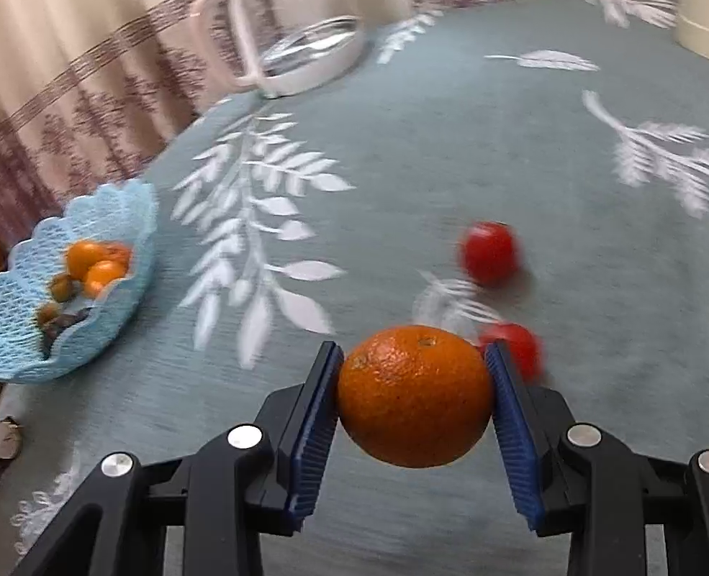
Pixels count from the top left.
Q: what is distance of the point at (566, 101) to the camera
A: approx. 27.8 centimetres
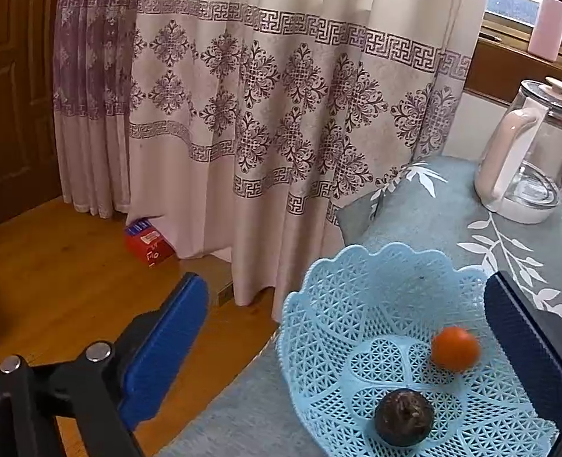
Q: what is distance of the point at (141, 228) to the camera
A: approx. 132.4 centimetres
